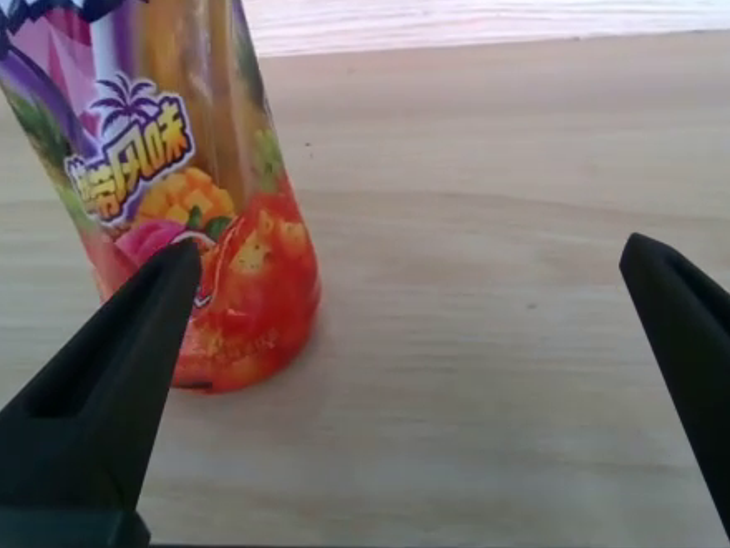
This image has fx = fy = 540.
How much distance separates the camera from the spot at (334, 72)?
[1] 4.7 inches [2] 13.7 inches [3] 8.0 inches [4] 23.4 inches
2
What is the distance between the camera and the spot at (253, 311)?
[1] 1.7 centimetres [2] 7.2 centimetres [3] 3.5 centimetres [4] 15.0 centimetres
4
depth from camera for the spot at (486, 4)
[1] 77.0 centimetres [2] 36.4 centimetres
2
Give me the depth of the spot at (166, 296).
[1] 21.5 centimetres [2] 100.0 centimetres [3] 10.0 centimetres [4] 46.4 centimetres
3
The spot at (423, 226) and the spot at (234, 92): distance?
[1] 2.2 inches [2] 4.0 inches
2
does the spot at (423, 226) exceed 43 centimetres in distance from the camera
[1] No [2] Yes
1
